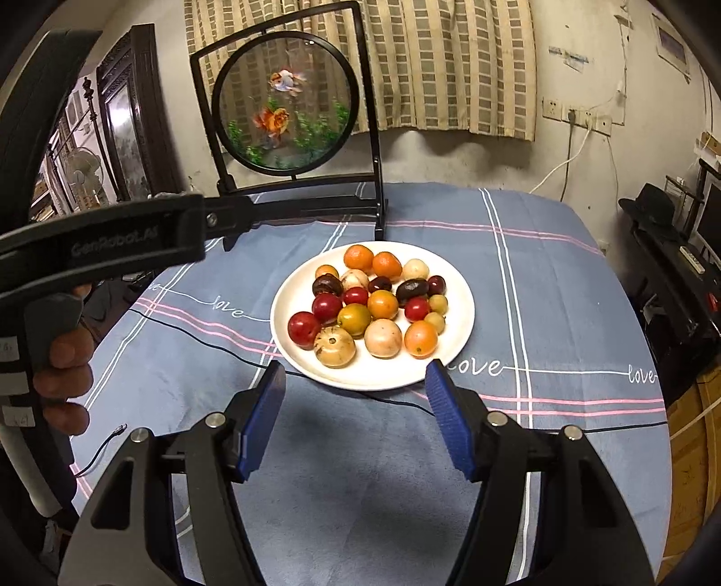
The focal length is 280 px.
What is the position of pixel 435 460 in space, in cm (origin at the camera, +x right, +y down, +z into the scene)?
(7.2, 15.2, 21.3)

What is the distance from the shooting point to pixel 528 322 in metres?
0.303

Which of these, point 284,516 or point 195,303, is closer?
point 284,516

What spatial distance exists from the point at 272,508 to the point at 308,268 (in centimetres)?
32.4

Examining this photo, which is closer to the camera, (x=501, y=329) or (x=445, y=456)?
(x=445, y=456)

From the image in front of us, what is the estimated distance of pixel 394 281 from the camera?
0.398m

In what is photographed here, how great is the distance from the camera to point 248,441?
2.80 inches

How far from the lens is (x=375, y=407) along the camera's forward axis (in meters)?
0.266

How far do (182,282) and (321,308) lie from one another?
341 mm

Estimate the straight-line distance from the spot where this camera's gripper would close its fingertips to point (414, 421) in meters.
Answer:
0.155

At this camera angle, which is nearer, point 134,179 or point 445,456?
point 445,456

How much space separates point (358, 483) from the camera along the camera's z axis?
21.0cm

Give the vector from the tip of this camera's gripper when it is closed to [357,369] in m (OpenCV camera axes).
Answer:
(-0.001, 0.047, 0.170)

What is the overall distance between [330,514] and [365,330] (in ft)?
0.663

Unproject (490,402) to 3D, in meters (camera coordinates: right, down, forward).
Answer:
(0.137, 0.111, 0.247)

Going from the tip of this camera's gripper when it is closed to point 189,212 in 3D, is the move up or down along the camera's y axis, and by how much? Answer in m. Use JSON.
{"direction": "up", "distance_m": 0.059}

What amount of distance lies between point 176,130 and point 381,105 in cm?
121.6

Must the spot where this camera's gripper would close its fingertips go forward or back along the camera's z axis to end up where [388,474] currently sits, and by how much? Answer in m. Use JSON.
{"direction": "forward", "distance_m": 0.084}

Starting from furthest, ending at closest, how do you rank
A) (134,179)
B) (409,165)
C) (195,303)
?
(134,179) > (409,165) > (195,303)

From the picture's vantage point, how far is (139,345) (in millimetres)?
365

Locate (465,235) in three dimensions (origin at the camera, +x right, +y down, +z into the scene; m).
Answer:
(0.190, -0.103, 0.454)

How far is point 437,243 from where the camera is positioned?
45.2cm

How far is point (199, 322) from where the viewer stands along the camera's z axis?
1.279 feet

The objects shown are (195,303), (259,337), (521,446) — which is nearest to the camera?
(521,446)

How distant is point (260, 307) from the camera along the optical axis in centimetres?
40.2

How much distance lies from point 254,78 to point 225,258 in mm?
369
